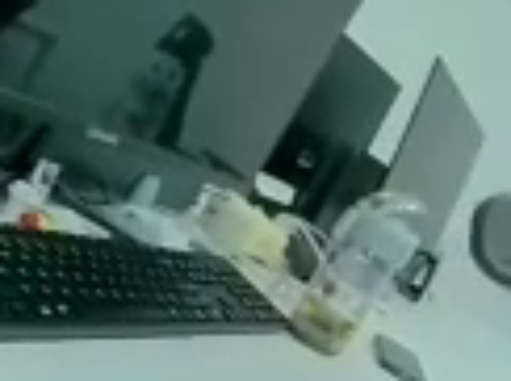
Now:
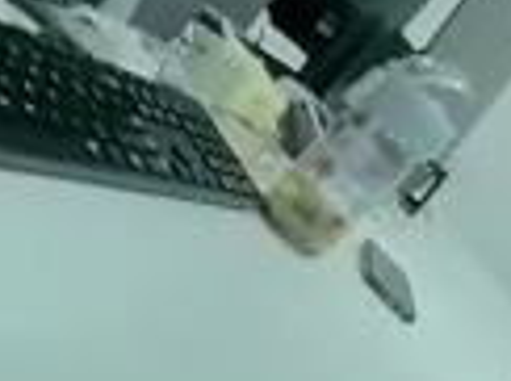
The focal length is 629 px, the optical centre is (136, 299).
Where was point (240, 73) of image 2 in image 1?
[246, 223]
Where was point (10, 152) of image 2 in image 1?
[130, 328]
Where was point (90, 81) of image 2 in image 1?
[152, 264]
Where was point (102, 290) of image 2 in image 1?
out of view
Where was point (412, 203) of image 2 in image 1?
[413, 289]
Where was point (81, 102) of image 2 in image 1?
[152, 281]
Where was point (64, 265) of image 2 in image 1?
out of view
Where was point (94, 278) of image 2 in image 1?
out of view
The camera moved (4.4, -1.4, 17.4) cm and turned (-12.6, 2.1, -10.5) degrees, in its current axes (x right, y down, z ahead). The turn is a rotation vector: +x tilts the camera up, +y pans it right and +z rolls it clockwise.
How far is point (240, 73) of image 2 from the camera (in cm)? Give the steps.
In image 1: (246, 223)
Lens distortion: too large to triangulate
Depth ≈ 72.8 cm
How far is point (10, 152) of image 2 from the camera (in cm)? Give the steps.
In image 1: (130, 328)
Lens distortion: small
With the camera's turn undone = (130, 328) rotated by (12.6, -2.1, 10.5) degrees = (114, 186)
Disparity in x = 114 − 10 = 104 px
Pixels from centre = 114 − 136 = -22 px
Depth = (focal length × move right − pixels from centre × move ahead) / disparity = (629 × 4.4 − (-22) × 17.4) / 104 = (2767.6 − (-382.8)) / 104 = 3150.4 / 104 = 30.3 cm
